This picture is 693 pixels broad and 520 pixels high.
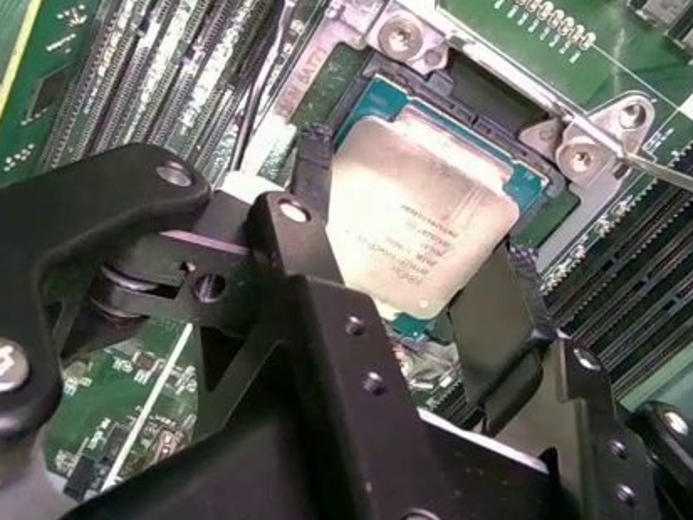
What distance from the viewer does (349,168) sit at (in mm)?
143

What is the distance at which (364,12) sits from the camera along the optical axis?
132 millimetres

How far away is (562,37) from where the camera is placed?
0.133 metres

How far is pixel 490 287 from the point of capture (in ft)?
0.476

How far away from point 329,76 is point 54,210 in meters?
0.072

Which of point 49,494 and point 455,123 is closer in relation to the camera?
point 49,494

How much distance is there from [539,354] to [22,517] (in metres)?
0.087

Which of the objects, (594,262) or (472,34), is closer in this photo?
(472,34)

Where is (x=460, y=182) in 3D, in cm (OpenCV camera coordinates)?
(2.5, -1.7, 14.3)

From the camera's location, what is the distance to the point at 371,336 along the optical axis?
82mm

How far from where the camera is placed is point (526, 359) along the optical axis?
0.396ft

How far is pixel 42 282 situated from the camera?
7.5 centimetres

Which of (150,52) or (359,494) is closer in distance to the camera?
(359,494)

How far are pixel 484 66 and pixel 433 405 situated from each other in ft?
0.318

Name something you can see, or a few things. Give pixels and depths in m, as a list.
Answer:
- cpu (422, 218): 0.148 m
- open dark socket (376, 88): 0.135 m

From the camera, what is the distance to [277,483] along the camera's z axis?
6.7 centimetres

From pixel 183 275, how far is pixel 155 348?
8.9 cm

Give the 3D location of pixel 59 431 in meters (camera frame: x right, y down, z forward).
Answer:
(-0.089, 0.053, 0.206)
